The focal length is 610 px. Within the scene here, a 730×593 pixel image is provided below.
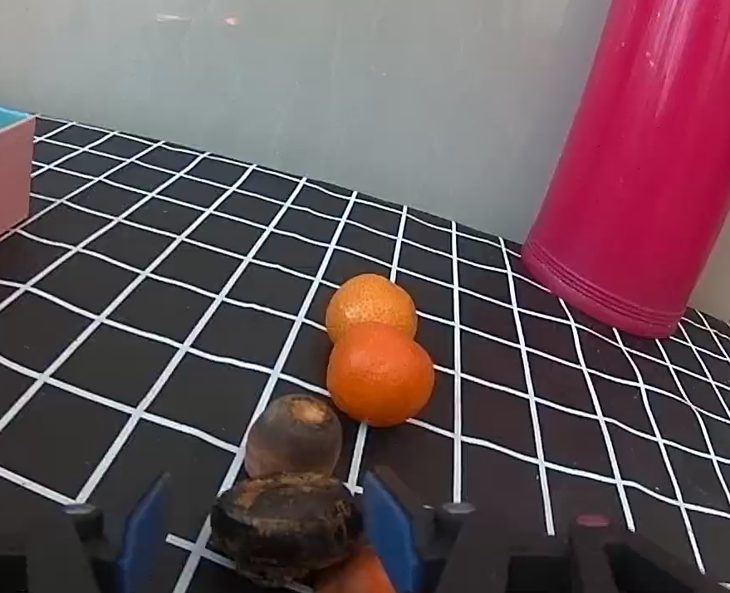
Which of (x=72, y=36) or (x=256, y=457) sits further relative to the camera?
(x=72, y=36)

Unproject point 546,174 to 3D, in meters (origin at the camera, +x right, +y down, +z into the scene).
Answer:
(0.146, -0.097, 0.475)

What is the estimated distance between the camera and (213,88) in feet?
1.542

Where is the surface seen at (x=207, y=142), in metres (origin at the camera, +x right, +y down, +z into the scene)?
(-0.127, -0.129, 0.489)

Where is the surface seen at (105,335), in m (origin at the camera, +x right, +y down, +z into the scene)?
(-0.102, 0.015, 0.228)

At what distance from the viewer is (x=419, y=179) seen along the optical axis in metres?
0.487

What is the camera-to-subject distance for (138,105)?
0.479 m

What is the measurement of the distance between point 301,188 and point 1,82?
314 mm

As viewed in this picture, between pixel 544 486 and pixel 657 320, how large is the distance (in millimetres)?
212

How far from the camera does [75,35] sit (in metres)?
0.456

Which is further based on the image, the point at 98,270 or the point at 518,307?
the point at 518,307

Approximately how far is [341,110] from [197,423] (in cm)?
33.1

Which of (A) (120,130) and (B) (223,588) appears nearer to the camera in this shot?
(B) (223,588)

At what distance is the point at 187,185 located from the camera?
384 mm

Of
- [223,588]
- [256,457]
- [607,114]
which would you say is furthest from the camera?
[607,114]

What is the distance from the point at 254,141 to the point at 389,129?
0.357ft

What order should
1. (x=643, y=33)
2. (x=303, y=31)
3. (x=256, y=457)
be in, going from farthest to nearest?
(x=303, y=31) > (x=643, y=33) > (x=256, y=457)

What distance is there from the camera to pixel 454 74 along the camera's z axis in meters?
0.450

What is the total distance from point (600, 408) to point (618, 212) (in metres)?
0.143

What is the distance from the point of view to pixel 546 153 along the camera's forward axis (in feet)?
1.535

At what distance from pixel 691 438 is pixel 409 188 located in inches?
11.39

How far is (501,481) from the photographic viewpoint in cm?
22.3

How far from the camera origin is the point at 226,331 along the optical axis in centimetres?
25.4
